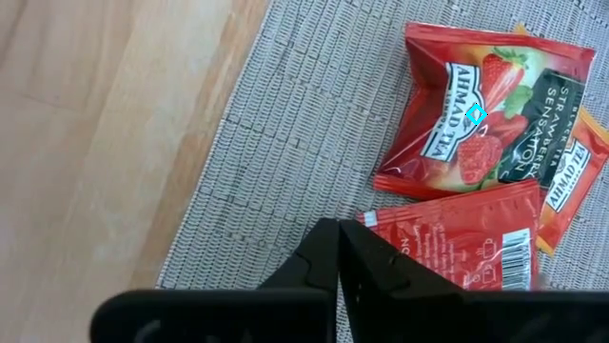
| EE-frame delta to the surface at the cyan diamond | 4.6 centimetres right, 3.8 centimetres up, 0.8 centimetres forward |
